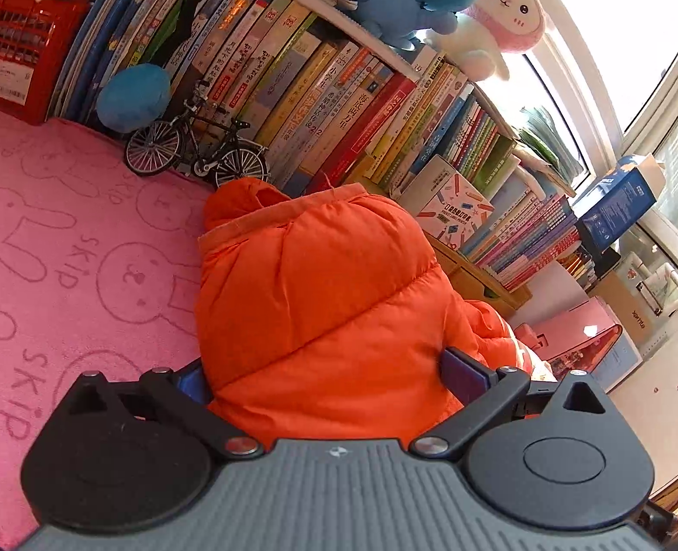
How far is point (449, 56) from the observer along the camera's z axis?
34.5cm

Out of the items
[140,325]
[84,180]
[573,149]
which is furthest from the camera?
[573,149]

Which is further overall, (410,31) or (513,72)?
(513,72)

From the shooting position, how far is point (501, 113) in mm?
404

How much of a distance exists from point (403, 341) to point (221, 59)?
324 millimetres

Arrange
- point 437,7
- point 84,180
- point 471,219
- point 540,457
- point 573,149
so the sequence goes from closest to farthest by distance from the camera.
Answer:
point 540,457 → point 84,180 → point 437,7 → point 471,219 → point 573,149

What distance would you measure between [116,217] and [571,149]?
3.027 ft

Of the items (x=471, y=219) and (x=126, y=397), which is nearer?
(x=126, y=397)

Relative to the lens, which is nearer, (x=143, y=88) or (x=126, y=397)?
(x=126, y=397)

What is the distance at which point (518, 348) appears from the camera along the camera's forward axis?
279mm

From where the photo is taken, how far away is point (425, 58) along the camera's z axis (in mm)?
341

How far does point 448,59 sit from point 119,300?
0.46m

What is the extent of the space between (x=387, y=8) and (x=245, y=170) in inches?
9.93

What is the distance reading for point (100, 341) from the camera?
14.4 cm

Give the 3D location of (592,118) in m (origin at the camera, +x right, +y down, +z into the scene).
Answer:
(0.612, -0.377, 0.527)

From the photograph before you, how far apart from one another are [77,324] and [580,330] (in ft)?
2.25

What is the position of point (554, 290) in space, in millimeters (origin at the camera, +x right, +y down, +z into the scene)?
(454, 33, 573)

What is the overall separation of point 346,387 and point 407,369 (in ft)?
0.08

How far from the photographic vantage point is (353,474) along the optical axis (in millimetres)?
52

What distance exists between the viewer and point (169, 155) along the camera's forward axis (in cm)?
27.2

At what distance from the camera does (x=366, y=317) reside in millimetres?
113

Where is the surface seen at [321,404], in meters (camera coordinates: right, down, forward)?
(-0.006, 0.044, 0.103)

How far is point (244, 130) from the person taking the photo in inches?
13.27
